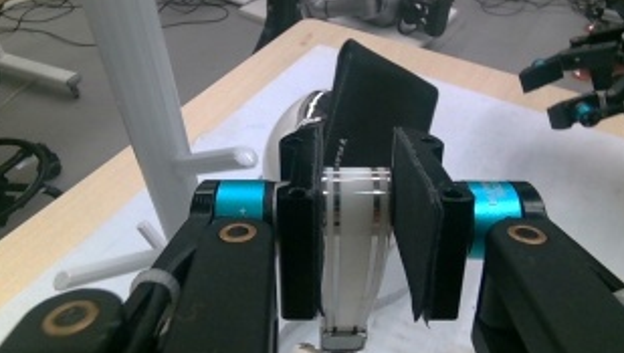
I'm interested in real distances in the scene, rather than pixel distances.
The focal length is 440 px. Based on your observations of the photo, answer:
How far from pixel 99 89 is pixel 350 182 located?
166.4 centimetres

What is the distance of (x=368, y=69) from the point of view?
0.300m

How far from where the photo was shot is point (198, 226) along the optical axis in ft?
0.280

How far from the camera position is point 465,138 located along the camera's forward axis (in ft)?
1.638

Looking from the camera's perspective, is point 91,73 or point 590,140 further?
point 91,73

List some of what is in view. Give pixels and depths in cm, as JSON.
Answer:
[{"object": "pale strap", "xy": [354, 243], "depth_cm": 11.1}]

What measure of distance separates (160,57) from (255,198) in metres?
0.071

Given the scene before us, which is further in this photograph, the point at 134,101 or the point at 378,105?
the point at 378,105

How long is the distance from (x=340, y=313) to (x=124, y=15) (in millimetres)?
104

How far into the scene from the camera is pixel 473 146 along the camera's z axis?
486mm

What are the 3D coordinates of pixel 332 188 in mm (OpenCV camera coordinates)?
(5, 3, 104)

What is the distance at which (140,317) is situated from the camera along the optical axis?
2.55 inches

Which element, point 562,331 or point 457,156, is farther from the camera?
point 457,156

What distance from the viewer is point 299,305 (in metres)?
0.091

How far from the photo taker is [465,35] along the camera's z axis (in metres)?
1.998

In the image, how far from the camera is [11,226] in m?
1.092

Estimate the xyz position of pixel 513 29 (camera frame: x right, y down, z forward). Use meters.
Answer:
(0.981, -0.717, 2.076)

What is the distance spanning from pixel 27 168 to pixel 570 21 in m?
2.447
